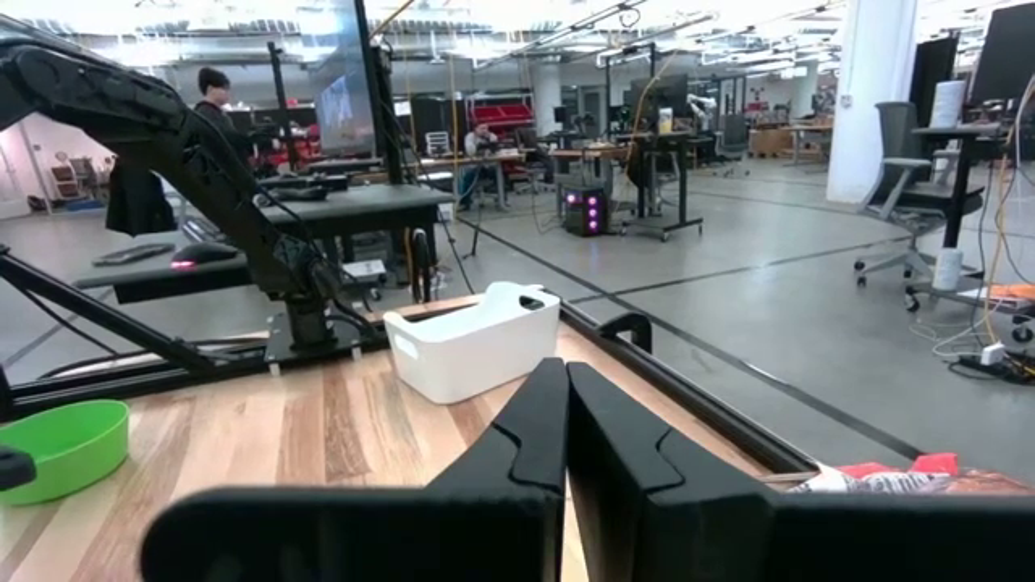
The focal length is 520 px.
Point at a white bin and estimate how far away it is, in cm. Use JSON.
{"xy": [461, 353], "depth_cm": 57.2}
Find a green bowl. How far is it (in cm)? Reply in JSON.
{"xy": [73, 450], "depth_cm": 46.4}
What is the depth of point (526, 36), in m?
5.259
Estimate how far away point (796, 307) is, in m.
3.119
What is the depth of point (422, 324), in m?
0.695
